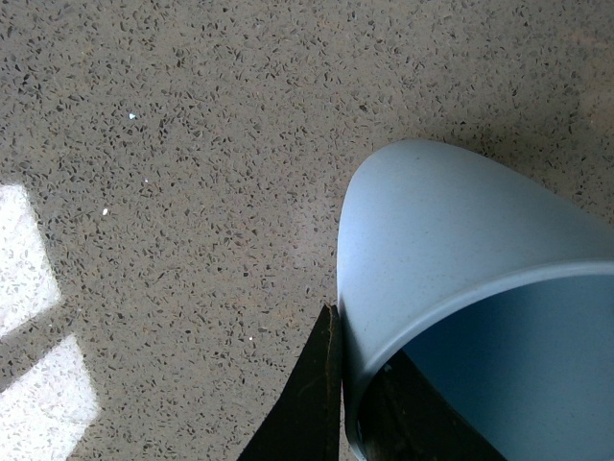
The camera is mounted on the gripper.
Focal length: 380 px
quick q: the surface at (x=511, y=392) farther from cam than the surface at (x=475, y=242)? Write 1 for yes and 0 for no.
Answer:
1
Please tell me the depth of the surface at (x=570, y=259) as seen from the camera. A rough figure will do.
Answer:
63 mm
distance camera the surface at (x=27, y=153)
A rough figure will do.
Answer:
171 mm
I'd like to know the distance between the surface at (x=475, y=242) and the surface at (x=53, y=264). A rough figure will do.
Answer:
185 mm
The surface at (x=484, y=379) or the surface at (x=53, y=264), which one's closer?
Answer:
the surface at (x=484, y=379)
